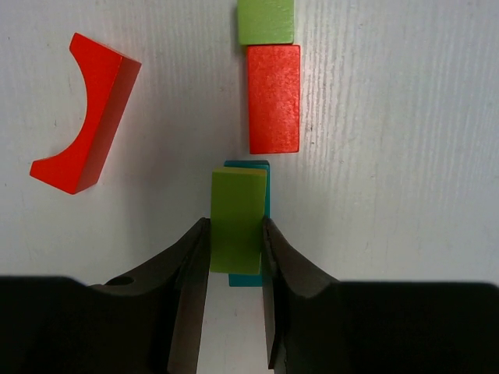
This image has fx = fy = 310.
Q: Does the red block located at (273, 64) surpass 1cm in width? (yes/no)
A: yes
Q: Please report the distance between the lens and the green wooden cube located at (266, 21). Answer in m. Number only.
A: 0.135
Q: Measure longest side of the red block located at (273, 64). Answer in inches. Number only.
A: 1.9
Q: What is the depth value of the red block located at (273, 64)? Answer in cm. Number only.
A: 14.0
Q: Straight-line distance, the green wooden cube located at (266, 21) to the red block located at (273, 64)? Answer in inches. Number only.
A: 0.7
